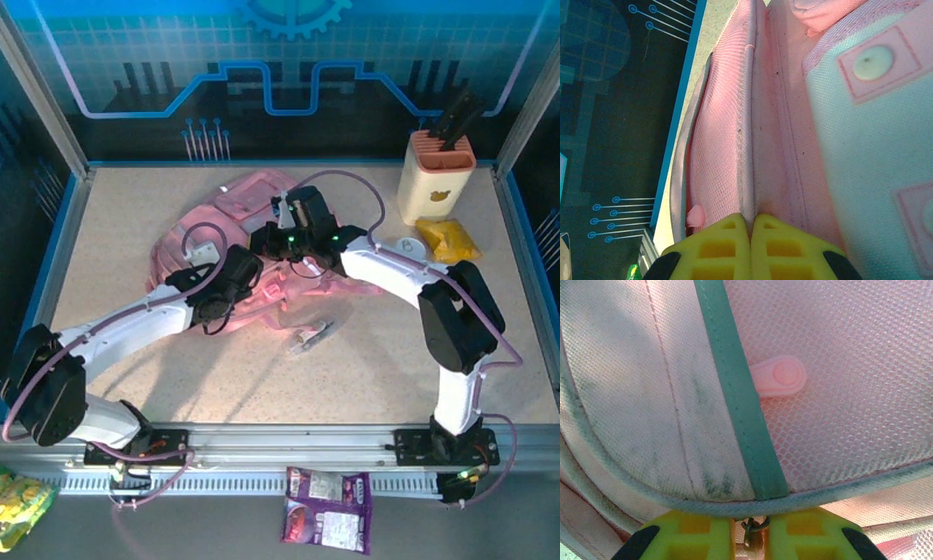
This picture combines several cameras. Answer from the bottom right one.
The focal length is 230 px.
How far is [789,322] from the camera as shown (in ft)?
0.281

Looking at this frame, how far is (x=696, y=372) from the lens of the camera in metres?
0.077

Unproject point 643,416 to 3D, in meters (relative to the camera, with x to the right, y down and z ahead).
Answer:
(-0.036, -0.001, 0.079)

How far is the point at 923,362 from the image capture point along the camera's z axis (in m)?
0.081

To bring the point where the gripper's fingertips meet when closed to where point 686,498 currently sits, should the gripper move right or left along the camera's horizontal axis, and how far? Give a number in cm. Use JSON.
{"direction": "left", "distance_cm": 2.1}

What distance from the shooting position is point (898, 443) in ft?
0.247

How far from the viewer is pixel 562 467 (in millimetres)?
90

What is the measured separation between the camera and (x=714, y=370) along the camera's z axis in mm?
75

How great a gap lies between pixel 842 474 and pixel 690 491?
1.96 inches

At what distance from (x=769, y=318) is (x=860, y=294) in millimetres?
36

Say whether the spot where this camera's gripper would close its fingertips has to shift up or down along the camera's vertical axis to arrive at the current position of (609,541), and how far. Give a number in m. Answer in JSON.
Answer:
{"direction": "down", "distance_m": 0.024}

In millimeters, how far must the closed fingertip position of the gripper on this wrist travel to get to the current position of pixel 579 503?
76

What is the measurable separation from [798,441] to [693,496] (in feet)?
0.128

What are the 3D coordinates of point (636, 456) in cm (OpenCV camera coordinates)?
(-3.8, 1.3, 7.8)

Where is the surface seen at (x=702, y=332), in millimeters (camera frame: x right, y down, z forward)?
(-15, -30, 78)

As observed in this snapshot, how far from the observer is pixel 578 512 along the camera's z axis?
0.329 ft

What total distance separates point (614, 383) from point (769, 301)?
64 mm

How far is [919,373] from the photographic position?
0.080 m

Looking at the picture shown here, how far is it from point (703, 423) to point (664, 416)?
1.5cm

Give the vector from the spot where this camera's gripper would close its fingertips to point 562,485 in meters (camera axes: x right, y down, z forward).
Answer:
(-0.081, -0.006, 0.005)

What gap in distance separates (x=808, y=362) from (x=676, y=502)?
6.7 cm

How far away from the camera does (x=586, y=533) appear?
0.103 m
